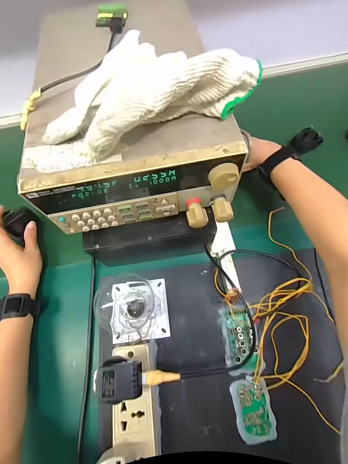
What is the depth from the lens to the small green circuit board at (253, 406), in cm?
29.1
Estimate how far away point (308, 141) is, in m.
0.436
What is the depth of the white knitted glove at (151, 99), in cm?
19.8
